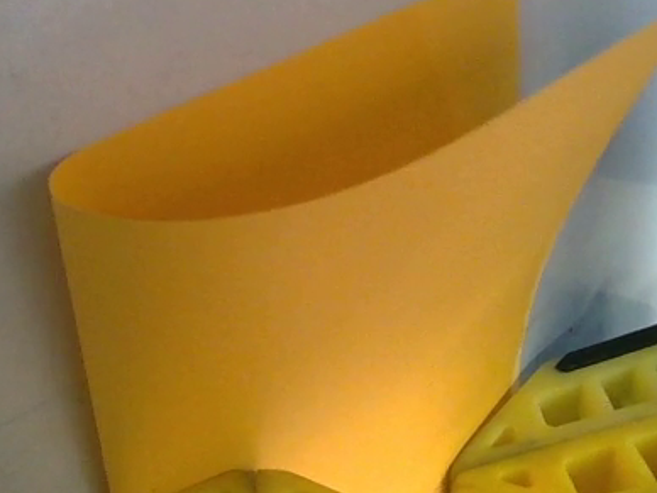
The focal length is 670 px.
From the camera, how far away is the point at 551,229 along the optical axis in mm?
154

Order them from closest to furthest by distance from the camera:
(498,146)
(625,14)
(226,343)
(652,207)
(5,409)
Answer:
(5,409) < (226,343) < (498,146) < (625,14) < (652,207)

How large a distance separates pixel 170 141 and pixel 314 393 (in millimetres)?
48

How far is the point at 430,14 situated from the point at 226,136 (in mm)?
42

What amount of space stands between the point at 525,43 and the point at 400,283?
51mm

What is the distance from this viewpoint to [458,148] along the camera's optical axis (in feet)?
0.379

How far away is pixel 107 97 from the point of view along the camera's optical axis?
0.213 feet

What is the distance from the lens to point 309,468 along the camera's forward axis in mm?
106

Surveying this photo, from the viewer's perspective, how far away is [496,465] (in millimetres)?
139

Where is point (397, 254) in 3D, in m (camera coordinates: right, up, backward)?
(0.011, -0.001, -0.110)

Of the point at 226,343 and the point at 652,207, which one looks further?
the point at 652,207

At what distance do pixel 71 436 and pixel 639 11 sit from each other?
0.155m

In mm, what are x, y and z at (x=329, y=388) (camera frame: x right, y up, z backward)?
(0, -22, -105)

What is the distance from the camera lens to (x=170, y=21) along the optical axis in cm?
6.9

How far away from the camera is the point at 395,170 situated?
10.6 centimetres

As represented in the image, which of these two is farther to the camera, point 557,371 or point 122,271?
point 557,371

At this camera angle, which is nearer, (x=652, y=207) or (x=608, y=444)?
(x=608, y=444)

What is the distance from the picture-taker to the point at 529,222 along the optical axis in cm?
14.3

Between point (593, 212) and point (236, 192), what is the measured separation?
118 mm

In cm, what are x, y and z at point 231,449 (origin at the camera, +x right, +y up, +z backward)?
(-1.3, -2.8, -9.1)

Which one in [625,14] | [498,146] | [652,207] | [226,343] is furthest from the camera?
[652,207]

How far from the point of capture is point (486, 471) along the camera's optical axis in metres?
0.139
